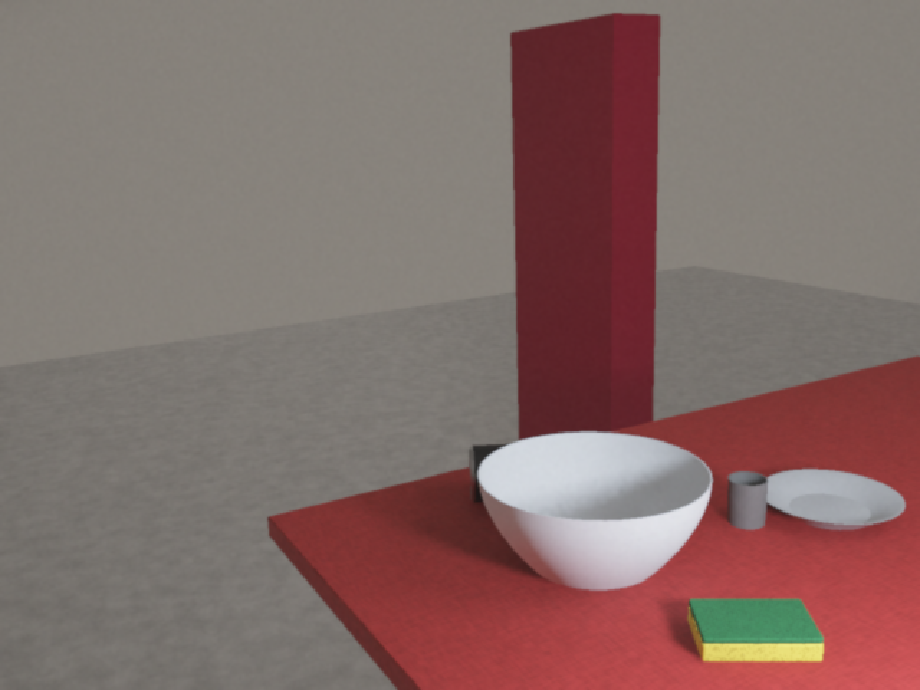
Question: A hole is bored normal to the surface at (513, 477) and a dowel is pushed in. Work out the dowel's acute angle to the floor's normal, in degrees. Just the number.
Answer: 67

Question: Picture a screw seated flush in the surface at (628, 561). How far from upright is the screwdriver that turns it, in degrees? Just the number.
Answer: 61

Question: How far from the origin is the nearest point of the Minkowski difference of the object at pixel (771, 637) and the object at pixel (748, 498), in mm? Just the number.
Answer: 198

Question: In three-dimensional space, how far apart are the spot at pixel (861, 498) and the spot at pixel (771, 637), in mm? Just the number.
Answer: 395

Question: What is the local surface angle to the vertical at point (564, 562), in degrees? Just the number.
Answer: 31

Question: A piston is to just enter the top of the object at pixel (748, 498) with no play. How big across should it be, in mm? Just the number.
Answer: 41

